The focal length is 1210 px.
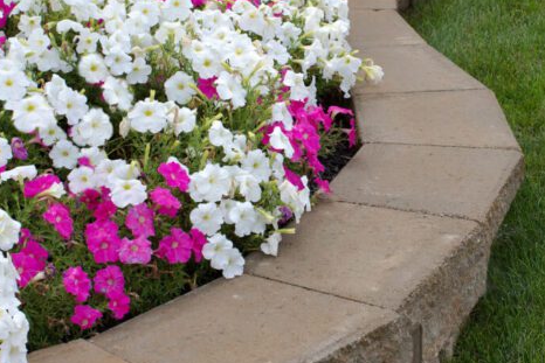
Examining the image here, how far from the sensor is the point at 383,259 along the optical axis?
249cm

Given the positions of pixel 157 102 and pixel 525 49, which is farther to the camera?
pixel 525 49

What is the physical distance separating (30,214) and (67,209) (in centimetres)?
9

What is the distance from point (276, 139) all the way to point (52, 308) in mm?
611

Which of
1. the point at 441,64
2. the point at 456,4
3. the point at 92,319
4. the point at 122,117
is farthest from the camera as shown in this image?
the point at 456,4

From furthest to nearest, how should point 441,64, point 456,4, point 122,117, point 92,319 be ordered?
point 456,4 > point 441,64 > point 122,117 > point 92,319

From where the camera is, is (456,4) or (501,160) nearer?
(501,160)

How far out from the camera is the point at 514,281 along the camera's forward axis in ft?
9.27

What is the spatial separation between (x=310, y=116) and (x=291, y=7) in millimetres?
591

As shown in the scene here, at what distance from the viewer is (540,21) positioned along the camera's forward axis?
437 cm

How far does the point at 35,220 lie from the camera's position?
8.30ft

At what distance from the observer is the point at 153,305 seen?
2.50 m

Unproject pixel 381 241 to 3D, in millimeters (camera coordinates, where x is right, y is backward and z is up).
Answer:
(234, -2581, -128)

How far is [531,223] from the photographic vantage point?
10.0ft

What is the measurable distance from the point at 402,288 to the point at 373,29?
1.77 metres

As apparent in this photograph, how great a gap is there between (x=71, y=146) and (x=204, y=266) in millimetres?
383

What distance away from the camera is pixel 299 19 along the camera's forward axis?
3.38 metres

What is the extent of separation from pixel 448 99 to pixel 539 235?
1.84 feet

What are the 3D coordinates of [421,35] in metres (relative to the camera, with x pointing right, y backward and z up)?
(0.54, -4.36, 0.53)

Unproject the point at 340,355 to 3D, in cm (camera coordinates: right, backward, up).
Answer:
(12, -217, -31)

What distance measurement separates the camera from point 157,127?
2600 millimetres

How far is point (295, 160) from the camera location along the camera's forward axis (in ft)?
9.13

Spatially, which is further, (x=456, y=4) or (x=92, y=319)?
(x=456, y=4)
